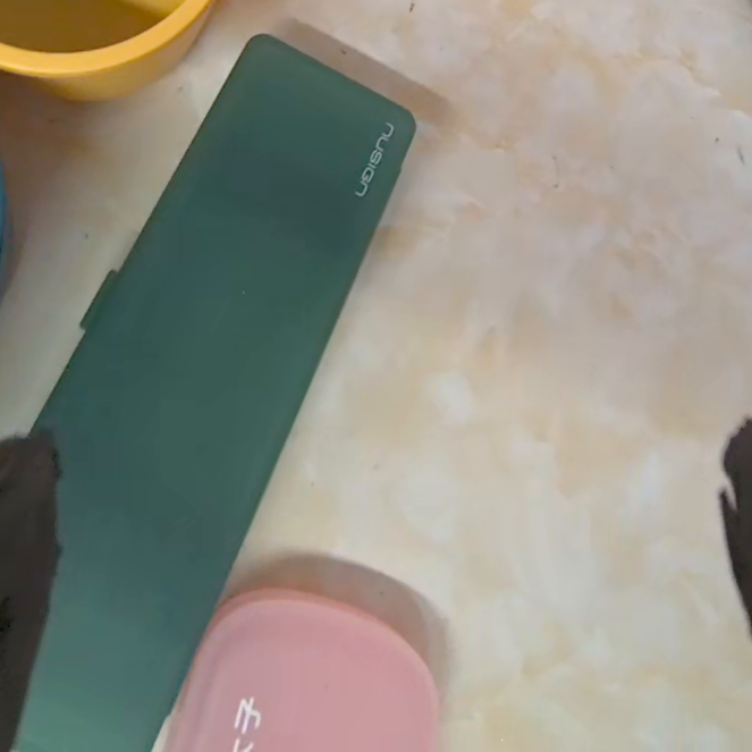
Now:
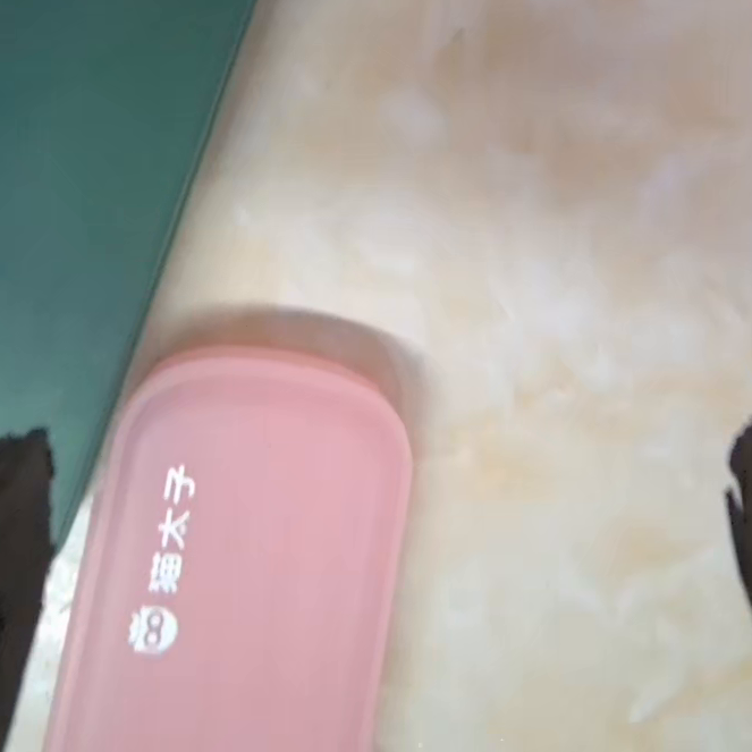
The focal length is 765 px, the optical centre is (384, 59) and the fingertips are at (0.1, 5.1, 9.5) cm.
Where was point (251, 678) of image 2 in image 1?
out of view
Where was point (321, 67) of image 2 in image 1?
[385, 346]
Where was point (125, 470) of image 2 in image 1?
[204, 693]
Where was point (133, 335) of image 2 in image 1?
[227, 565]
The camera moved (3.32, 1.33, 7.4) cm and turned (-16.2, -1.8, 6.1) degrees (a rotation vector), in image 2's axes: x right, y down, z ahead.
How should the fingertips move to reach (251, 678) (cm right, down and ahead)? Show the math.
Same point in image 1: out of view, so can't triangulate
Estimated depth ≈ 19.5 cm
Right of the camera ≈ -3.4 cm
Down from the camera ≈ 14.7 cm
Offset = (right, down, depth) - fingertips = (-3.4, 14.7, 19.5) - (0.1, 5.1, 9.5) = (-3.5, 9.6, 10.0) cm
Between the fingers? no
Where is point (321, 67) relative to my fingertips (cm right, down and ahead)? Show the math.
Same point in image 1: (385, 346)
Lens distortion: small
Corrected for the turn = (385, 346) rotated by (16.2, 1.8, -6.1) degrees = (426, 115)
Shift in x = 426 - 321 = 105 px
Pixels from centre = 426 - 384 = 42 px
Depth = (focal length * move right - pixels from centre * move ahead) / shift = (765 * 3.32 - 42 * 7.4) / 105 = (2539.8 - 310.8) / 105 = 2229 / 105 = 21.2 cm
Right of the camera = (x - centre x) * depth / focal length = (321 - 384) * 21.2 / 765 = -1.7 cm
Down from the camera = (y - centre y) * depth / focal length = (67 - 59) * 21.2 / 765 = 0.2 cm
Offset = (right, down, depth) - fingertips = (-1.7, 0.2, 21.2) - (0.1, 5.1, 9.5) = (-1.8, -4.9, 11.7) cm
Between the fingers? no
